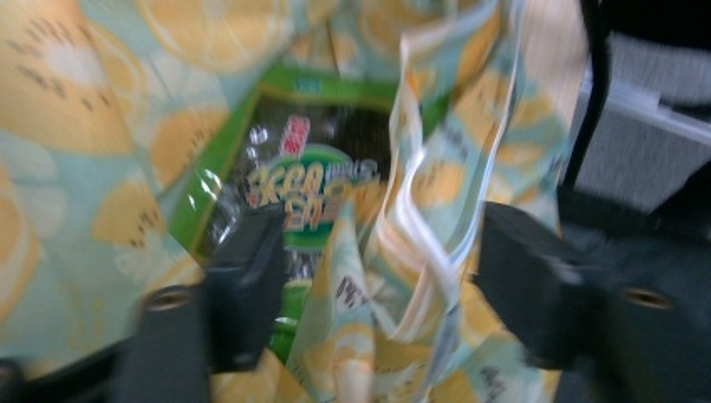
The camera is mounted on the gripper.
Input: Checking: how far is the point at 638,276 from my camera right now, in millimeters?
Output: Around 213 mm.
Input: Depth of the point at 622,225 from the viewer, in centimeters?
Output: I'd say 22.8 cm.
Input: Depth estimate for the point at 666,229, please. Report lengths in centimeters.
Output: The depth is 22.6 cm.
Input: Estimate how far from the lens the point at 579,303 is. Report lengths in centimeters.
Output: The depth is 6.4 cm.
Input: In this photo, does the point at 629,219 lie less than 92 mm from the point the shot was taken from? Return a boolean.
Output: false
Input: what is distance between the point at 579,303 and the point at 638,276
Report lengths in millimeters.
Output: About 197 mm.
